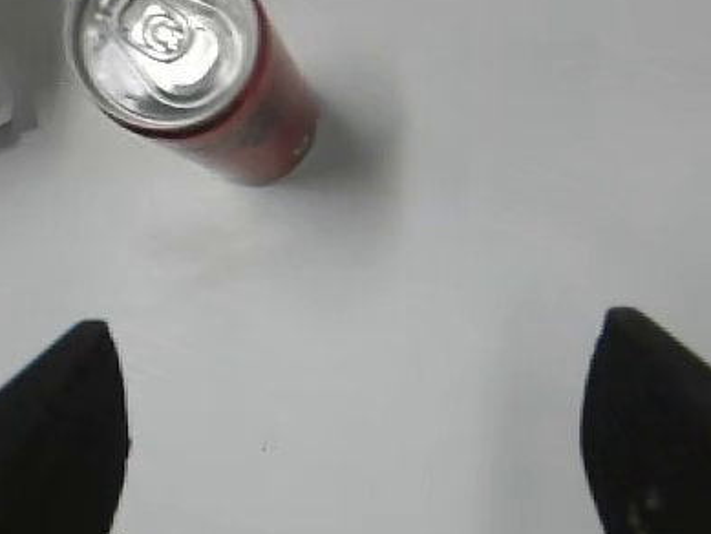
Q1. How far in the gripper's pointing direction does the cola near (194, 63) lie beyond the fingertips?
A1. approx. 13.7 centimeters

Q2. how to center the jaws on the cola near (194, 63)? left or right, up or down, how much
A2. 4.1 centimeters to the left; 0.7 centimeters up

